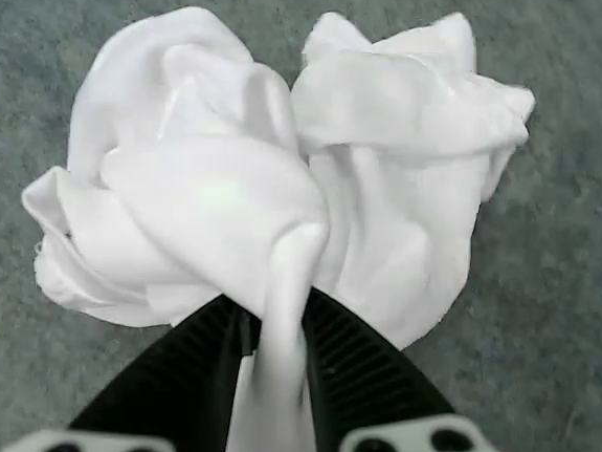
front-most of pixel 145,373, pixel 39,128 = Pixel 145,373
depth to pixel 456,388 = 26 centimeters
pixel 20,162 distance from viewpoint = 25 centimeters
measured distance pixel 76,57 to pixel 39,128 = 4 centimeters
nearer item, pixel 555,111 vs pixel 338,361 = Pixel 338,361
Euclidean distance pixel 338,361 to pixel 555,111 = 21 centimeters
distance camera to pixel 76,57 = 24 centimeters
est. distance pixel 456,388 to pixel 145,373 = 21 centimeters
